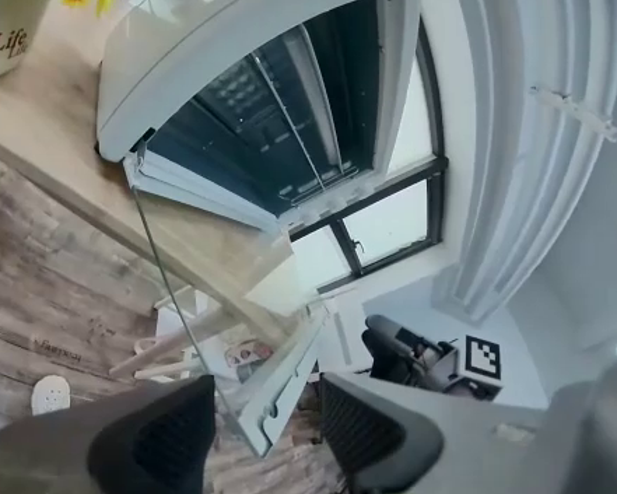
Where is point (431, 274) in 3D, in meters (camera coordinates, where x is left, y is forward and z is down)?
(-1.173, 1.920, 0.244)

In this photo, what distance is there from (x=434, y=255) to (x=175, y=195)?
88.90 inches

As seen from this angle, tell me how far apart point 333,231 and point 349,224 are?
137 mm

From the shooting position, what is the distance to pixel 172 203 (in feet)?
0.625

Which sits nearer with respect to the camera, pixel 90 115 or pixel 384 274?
pixel 90 115

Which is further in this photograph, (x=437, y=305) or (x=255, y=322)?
(x=437, y=305)

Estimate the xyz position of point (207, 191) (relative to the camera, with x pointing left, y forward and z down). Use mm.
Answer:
(110, 215, -65)

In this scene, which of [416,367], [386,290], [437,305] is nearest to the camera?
[416,367]

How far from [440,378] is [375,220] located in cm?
160.6

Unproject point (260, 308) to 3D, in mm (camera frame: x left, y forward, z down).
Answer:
(64, 275, 85)

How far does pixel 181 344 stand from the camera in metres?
0.377

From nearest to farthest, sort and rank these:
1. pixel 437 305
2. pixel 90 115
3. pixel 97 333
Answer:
pixel 90 115 → pixel 97 333 → pixel 437 305

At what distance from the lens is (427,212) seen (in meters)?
1.741

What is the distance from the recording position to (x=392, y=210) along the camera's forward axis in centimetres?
167.2

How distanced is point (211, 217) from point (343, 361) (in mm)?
716

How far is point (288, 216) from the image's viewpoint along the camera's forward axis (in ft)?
1.434

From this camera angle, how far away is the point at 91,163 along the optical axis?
0.110 meters

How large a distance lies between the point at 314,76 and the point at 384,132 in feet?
0.466

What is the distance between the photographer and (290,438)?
134.8 centimetres

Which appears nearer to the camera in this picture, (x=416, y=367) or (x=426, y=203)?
(x=416, y=367)

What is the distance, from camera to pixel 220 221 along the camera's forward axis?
27.2 centimetres

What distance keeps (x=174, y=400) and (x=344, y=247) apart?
1.816 m

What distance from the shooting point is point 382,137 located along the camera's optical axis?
28.9 centimetres
